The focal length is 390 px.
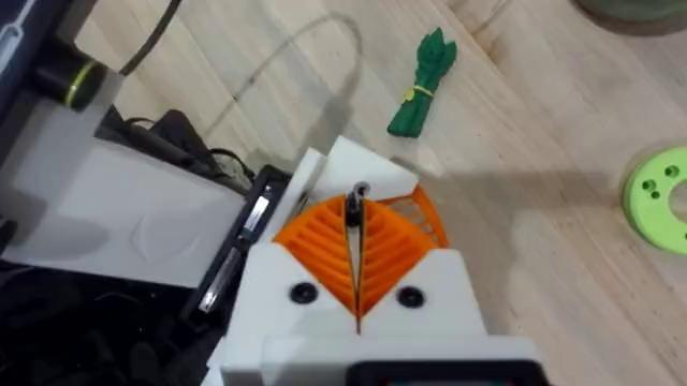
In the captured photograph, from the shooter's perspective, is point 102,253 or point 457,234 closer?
point 102,253

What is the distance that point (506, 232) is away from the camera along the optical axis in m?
0.364

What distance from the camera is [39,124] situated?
141 mm

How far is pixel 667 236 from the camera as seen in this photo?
0.314 metres

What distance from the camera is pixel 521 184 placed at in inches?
14.15

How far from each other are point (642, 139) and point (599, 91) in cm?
5.4

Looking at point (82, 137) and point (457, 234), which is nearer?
point (82, 137)

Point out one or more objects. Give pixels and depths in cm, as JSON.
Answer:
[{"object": "green vegetable", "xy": [422, 84], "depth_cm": 35.9}]

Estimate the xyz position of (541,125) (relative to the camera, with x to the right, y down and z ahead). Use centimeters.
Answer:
(17.4, -5.6, 35.4)

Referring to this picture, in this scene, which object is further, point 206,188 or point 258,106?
point 258,106

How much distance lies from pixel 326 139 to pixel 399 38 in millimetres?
123

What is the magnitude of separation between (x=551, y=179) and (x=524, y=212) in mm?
38

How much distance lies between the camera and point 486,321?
14.58 inches

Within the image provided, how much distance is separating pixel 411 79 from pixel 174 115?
0.867 feet

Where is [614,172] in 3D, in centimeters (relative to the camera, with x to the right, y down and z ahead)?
(23.1, -1.3, 34.0)

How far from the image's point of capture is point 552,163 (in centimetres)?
35.2

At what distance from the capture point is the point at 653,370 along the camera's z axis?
0.337 meters

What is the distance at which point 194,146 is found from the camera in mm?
436
